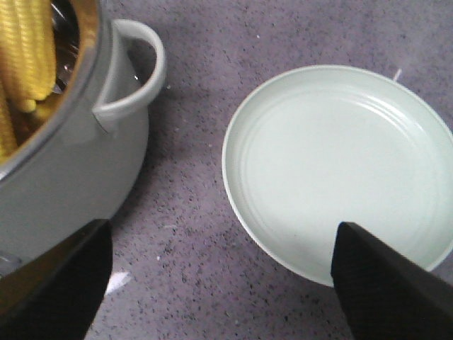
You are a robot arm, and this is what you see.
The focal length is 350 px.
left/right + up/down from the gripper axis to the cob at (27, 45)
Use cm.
The in-plane displacement from the gripper axis to the cob at (27, 45) amounts to 13.8 centimeters left and 5.7 centimeters up.
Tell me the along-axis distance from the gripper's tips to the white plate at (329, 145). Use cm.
The white plate at (329, 145): 20.4 centimeters.
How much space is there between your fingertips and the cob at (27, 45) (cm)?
The gap is 21.8 centimeters.
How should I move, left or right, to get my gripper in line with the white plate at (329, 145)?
Right, no doubt.
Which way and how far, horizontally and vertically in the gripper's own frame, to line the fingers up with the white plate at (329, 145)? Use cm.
Move the gripper 9.6 centimeters right and 3.3 centimeters down.
